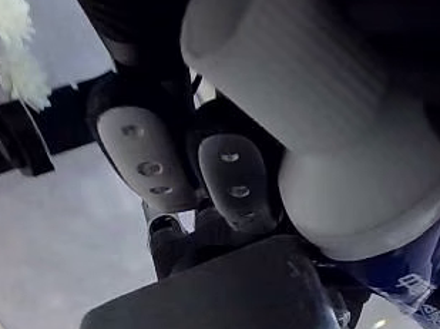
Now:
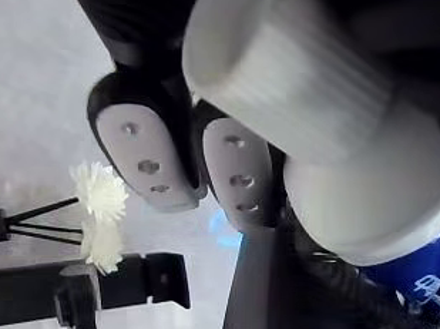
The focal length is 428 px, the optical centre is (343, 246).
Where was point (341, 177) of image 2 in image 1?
moved
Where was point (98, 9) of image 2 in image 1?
on the gripper
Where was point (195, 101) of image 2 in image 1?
on the gripper
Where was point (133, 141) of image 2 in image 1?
on the gripper
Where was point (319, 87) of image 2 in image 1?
moved
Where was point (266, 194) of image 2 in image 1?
on the gripper
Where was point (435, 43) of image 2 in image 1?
on the gripper
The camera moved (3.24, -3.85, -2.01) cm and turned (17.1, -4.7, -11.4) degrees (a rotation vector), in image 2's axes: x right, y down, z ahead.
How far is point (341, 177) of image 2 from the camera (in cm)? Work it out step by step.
Match in image 1: it moved, so can't triangulate
Depth ≈ 7.7 cm
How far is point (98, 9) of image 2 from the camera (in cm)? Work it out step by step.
Match in image 1: it moves with the camera, so can't triangulate
Depth ≈ 6.5 cm
